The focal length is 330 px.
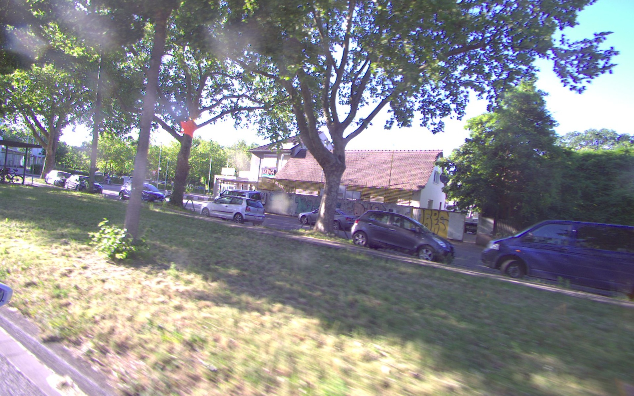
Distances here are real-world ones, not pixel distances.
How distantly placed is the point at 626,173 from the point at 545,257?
15.5m

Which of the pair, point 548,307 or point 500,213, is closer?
point 548,307

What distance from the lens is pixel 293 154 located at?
3600 centimetres

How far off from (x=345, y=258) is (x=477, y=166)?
60.9ft

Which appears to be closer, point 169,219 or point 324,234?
point 169,219

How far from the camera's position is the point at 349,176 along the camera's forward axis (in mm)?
29766

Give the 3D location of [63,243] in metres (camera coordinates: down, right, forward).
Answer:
(0.67, -4.83, 6.19)

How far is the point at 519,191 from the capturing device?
20470 mm

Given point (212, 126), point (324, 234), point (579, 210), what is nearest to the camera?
point (324, 234)

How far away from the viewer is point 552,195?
16.6m

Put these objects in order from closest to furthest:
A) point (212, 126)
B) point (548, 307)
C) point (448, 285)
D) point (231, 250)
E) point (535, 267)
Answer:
point (548, 307) → point (448, 285) → point (231, 250) → point (535, 267) → point (212, 126)

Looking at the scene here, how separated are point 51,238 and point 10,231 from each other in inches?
41.0

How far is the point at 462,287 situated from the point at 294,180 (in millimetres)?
26929

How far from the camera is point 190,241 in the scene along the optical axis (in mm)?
8231

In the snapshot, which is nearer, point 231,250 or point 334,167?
point 231,250

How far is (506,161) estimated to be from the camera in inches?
750

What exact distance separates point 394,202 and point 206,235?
17581 millimetres

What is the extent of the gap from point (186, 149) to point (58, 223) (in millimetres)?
12378

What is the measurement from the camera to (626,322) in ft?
16.2

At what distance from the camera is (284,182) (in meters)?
33.5

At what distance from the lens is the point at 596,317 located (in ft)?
16.7

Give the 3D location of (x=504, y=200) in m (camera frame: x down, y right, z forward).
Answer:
(-0.44, 12.41, 21.73)

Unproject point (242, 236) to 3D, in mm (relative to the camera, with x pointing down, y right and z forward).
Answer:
(861, -2338, 9971)
